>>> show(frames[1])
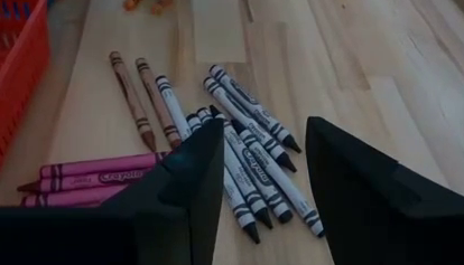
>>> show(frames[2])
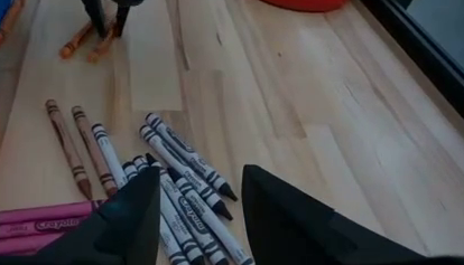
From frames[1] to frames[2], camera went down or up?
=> Up.
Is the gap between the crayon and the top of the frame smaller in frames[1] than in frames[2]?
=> Yes.
